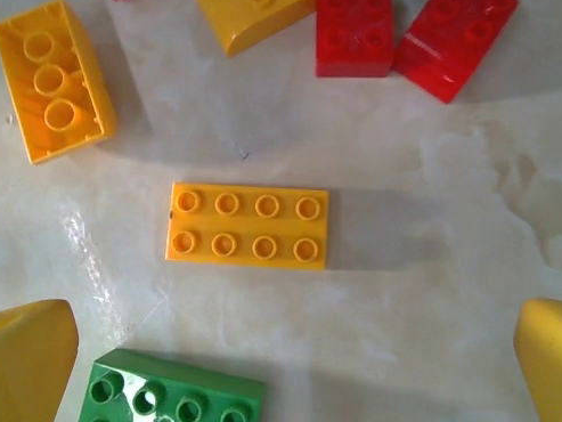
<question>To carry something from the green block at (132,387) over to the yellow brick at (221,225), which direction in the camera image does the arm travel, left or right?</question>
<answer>Right</answer>
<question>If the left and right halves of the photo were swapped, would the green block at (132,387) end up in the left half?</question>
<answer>No</answer>
